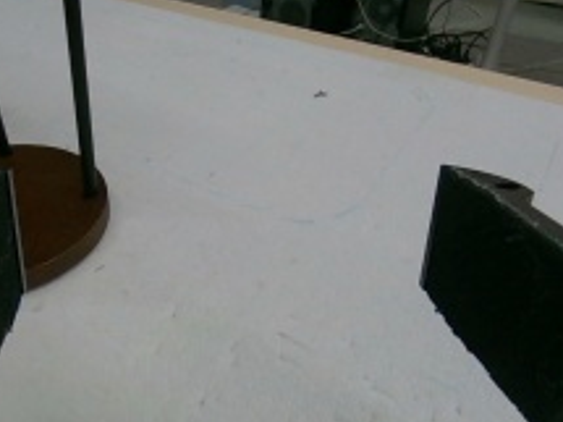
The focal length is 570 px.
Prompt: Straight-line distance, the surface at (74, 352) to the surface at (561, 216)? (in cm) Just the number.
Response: 23.5

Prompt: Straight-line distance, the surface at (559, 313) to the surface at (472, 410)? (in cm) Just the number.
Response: 13.5

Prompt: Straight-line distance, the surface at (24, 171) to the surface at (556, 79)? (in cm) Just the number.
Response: 208.5

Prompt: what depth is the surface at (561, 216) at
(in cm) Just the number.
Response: 29.9

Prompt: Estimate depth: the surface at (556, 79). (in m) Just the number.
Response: 2.052

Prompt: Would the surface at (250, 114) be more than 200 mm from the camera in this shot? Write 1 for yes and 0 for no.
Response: 1

